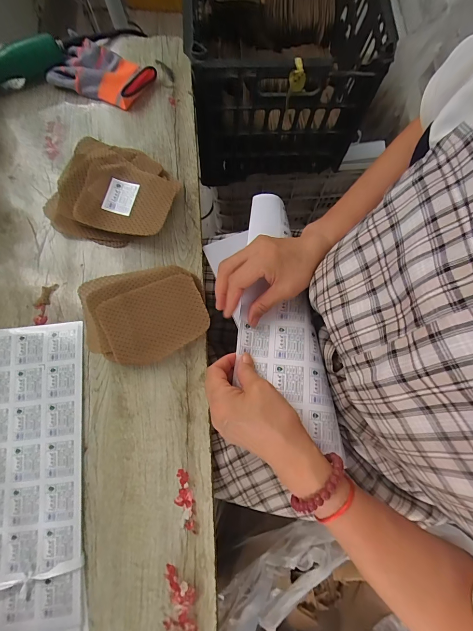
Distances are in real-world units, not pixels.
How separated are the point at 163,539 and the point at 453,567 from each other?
0.276m

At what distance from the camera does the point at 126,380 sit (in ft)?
1.189

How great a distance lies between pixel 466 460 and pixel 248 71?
1.764 ft

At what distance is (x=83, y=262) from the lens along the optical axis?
15.70 inches

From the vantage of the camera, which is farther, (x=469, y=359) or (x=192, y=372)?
(x=192, y=372)

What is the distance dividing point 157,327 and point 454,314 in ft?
0.952

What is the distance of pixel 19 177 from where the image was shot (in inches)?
16.96

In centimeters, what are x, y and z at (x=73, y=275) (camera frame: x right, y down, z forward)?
(-22.2, -5.4, 39.4)

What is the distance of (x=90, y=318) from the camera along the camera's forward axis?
35.5cm

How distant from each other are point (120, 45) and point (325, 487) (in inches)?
26.78

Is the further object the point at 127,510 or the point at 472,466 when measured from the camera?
the point at 127,510

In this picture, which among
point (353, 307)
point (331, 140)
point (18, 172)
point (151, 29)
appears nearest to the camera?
point (353, 307)

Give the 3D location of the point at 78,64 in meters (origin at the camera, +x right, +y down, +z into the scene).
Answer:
(-0.250, -0.397, 0.456)

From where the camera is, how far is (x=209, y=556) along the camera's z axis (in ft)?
1.044

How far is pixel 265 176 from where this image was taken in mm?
706

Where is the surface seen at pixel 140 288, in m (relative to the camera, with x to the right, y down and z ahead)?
(-0.120, -0.034, 0.362)

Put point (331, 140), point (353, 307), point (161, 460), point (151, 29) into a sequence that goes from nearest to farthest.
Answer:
point (353, 307) < point (161, 460) < point (331, 140) < point (151, 29)

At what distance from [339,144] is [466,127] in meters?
0.480

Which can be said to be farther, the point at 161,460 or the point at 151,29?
the point at 151,29

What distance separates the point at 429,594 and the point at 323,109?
2.213ft

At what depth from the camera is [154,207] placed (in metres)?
0.375

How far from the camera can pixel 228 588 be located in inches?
19.02

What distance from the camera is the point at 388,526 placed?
0.765 feet
